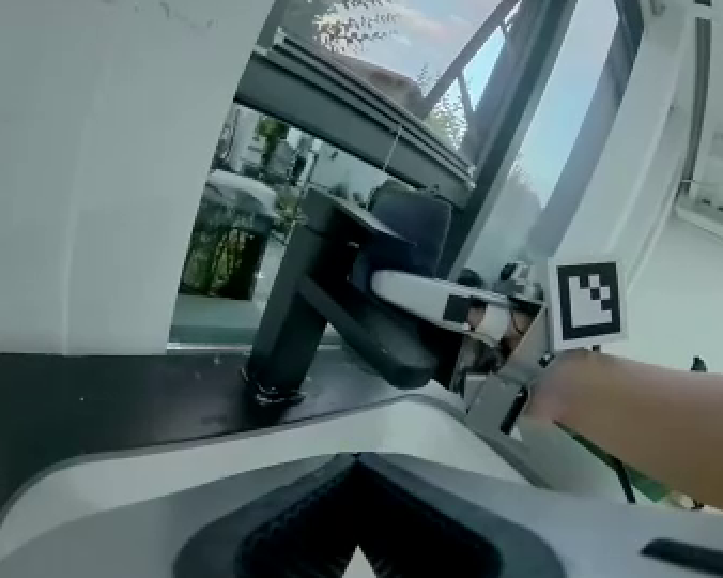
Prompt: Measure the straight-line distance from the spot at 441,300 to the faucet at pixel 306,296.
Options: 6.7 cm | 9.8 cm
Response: 9.8 cm

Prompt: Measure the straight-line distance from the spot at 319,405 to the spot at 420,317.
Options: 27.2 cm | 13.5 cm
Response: 13.5 cm

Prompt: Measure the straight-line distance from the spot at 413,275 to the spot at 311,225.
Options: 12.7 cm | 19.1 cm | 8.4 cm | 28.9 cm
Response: 8.4 cm

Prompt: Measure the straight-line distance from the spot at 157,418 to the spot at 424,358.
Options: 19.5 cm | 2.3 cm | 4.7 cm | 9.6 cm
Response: 19.5 cm

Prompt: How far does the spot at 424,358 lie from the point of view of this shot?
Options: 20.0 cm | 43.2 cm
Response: 20.0 cm

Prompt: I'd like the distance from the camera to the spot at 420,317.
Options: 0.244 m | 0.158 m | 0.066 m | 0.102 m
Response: 0.244 m

